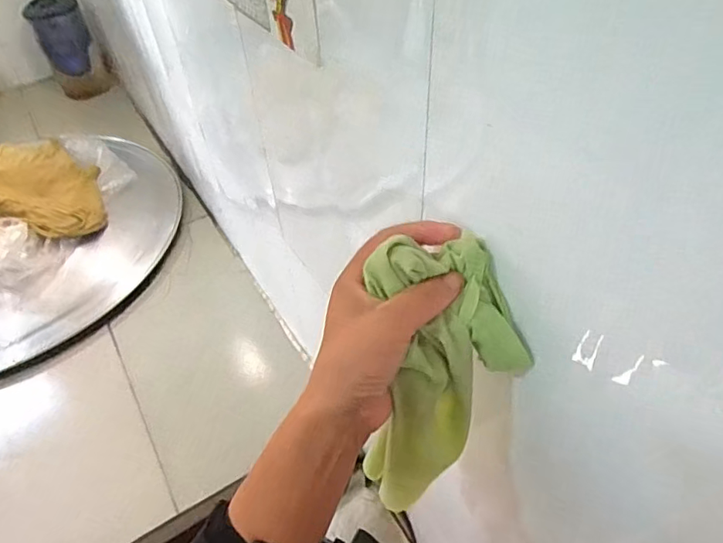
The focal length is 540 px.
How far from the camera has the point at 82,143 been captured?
1.21m

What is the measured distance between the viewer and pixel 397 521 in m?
0.82

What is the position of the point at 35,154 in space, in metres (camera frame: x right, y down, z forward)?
(-0.732, -0.263, 1.204)

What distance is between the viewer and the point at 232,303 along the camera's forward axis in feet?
3.35

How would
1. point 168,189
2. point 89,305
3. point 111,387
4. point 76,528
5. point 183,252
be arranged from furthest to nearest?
point 168,189 > point 183,252 > point 89,305 > point 111,387 > point 76,528

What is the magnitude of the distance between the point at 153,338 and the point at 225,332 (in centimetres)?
13.1

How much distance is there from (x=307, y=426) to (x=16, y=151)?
4.136ft

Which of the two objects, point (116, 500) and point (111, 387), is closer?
point (116, 500)

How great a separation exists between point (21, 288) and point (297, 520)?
935 millimetres

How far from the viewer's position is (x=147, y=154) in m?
1.30

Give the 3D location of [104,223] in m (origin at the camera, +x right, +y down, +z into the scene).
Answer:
(-0.531, -0.100, 1.106)

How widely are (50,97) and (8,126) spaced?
0.14m

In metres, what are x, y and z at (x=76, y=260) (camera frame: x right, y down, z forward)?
(-0.561, -0.022, 1.053)

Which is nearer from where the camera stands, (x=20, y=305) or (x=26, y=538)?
(x=26, y=538)

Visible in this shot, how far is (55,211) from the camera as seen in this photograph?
3.537 feet

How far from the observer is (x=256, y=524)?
0.954 feet

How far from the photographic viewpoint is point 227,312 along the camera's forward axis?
3.298ft

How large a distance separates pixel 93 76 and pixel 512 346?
5.375ft

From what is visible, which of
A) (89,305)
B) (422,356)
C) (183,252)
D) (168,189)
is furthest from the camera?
(168,189)

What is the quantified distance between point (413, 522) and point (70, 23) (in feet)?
4.95

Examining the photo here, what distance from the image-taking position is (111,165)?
3.891 ft

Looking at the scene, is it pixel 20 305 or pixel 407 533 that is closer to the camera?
pixel 407 533

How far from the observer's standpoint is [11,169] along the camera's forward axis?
1158 mm
